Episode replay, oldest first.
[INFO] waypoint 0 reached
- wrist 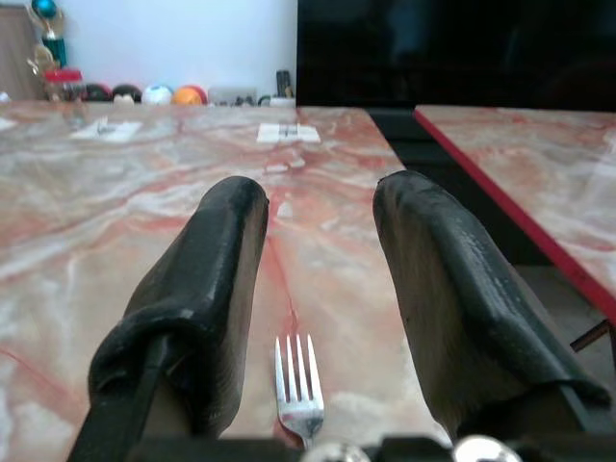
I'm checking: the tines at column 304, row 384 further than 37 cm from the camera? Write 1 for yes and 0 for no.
0
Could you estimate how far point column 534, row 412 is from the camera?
About 6.4 cm from the camera.
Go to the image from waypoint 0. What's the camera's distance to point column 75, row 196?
It's roughly 41.4 cm from the lens.
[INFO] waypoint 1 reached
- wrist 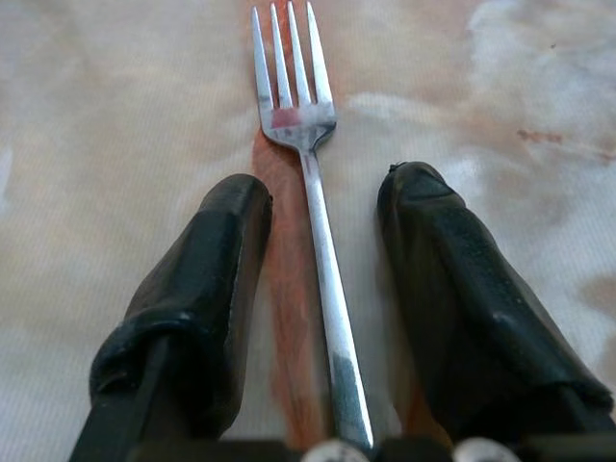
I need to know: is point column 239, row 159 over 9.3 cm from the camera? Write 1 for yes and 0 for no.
1
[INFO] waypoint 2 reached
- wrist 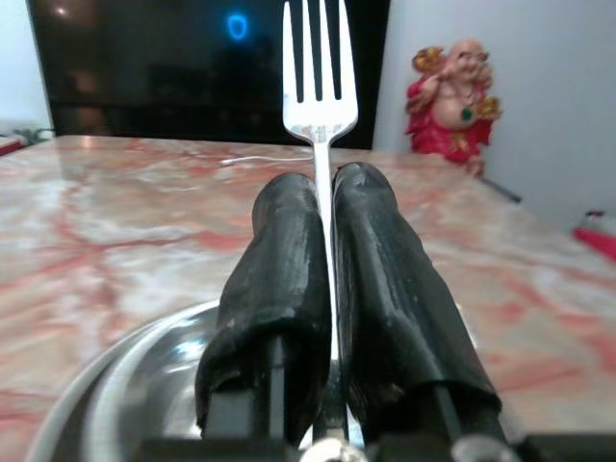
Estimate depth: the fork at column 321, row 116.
12.0 cm.
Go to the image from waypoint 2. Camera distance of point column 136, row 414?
Around 17.2 cm.
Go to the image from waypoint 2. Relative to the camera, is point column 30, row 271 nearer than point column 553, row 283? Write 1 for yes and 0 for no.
1
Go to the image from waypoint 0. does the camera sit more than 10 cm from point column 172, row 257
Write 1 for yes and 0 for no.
0
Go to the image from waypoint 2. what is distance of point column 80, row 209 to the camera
That's 48.3 cm.
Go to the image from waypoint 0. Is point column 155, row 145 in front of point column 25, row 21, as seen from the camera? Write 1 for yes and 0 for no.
1
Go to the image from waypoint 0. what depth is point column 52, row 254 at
Depth: 31.7 cm.
